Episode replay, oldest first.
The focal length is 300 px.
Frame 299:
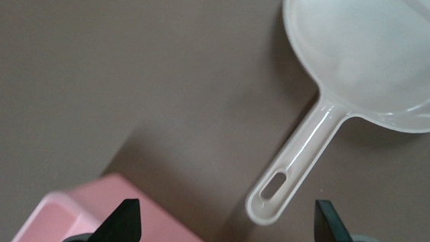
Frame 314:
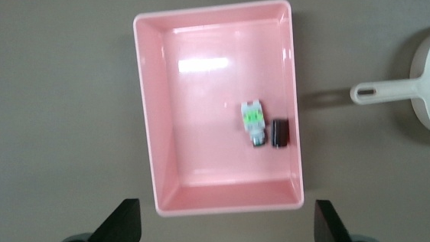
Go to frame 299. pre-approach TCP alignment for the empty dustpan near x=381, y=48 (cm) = 16 to the right, then 11 up
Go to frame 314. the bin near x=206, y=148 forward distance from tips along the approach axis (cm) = 40
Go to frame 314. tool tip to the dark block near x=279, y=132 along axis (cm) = 37
